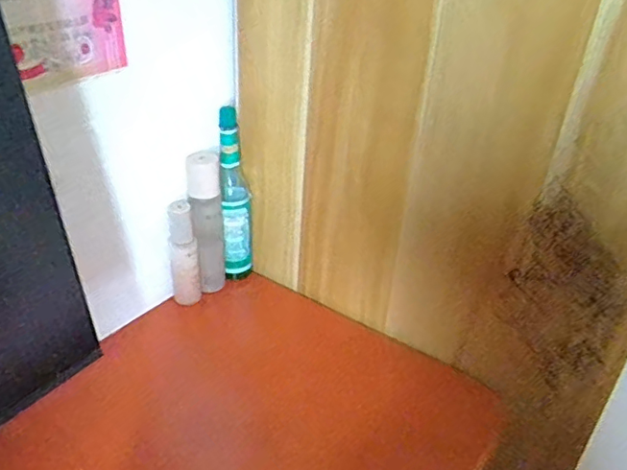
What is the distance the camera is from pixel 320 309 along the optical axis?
0.74m

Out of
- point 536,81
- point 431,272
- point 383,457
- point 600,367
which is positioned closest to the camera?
point 536,81

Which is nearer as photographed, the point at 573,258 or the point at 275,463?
the point at 573,258

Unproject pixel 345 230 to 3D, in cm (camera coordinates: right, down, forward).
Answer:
(3.8, -0.5, 67.6)

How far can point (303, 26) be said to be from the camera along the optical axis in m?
0.60

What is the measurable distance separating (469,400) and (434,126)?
0.32 meters

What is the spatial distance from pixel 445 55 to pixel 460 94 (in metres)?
0.04

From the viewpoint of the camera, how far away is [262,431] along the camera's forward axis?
71.6cm

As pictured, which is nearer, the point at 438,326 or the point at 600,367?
the point at 600,367

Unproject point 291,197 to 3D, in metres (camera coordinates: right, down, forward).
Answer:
(-0.028, -0.048, 0.700)

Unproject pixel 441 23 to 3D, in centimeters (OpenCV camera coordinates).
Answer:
(11.7, -19.4, 50.9)

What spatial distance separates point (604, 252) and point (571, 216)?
4.3 cm

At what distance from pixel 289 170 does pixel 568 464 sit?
1.513 feet

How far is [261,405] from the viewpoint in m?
0.73

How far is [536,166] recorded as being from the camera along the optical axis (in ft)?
1.61

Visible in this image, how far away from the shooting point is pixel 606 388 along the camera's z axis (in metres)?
0.56

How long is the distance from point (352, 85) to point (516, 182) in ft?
0.66

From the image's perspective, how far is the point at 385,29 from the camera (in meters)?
0.55

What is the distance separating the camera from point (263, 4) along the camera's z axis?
614mm

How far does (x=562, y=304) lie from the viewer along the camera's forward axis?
0.54 metres

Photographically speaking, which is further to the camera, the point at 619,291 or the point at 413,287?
the point at 413,287

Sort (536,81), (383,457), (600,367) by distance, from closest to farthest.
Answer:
1. (536,81)
2. (600,367)
3. (383,457)

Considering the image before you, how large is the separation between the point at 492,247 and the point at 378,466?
32.4 centimetres
